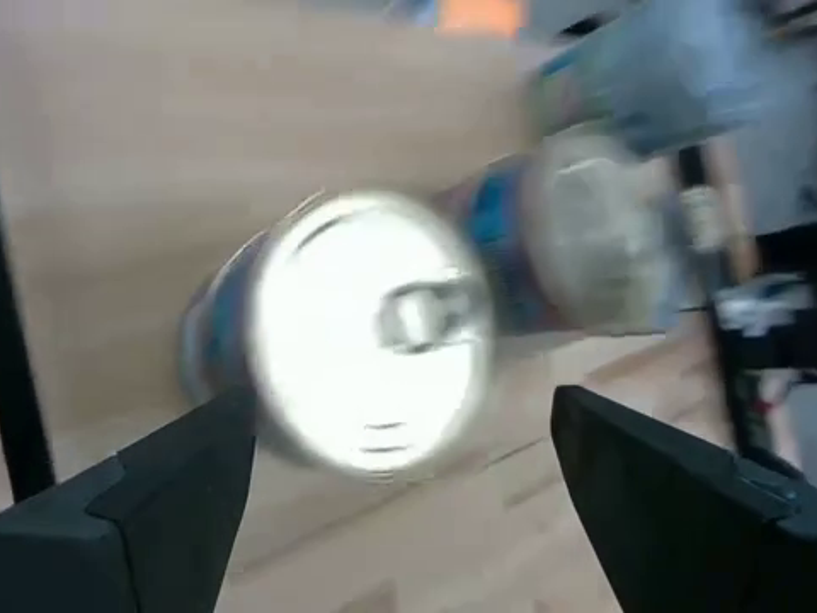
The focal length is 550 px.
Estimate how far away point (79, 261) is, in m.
0.195
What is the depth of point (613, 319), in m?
0.222
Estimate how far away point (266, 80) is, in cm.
24.5
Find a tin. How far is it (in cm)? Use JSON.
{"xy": [339, 320], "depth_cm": 15.0}
